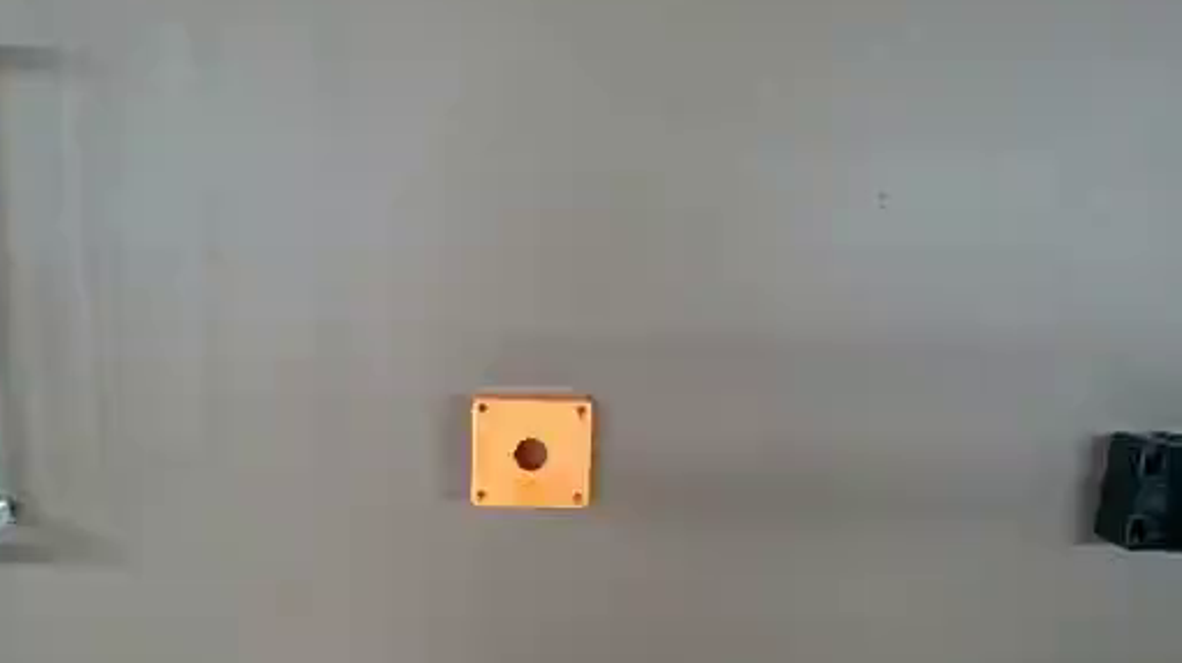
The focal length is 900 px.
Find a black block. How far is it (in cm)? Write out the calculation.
Position in the image: (1171, 487)
Edge pixels: (1159, 550), (1178, 435)
Apparent size = √((1178 − 1159)² + (550 − 435)²) = 117 px
True size ≈ 7.7 cm
Depth = focal length × true size ÷ apparent size = 900 × 7.7 ÷ 117 = 59.2 cm
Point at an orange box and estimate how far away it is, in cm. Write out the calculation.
Position in the image: (531, 441)
Edge pixels: (473, 450), (592, 450)
Apparent size = 592 − 473 = 119 px
True size ≈ 7.7 cm
Depth = focal length × true size ÷ apparent size = 900 × 7.7 ÷ 119 = 58.2 cm
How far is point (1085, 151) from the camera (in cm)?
58.4
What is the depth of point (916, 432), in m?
0.620
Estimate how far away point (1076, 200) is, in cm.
59.0
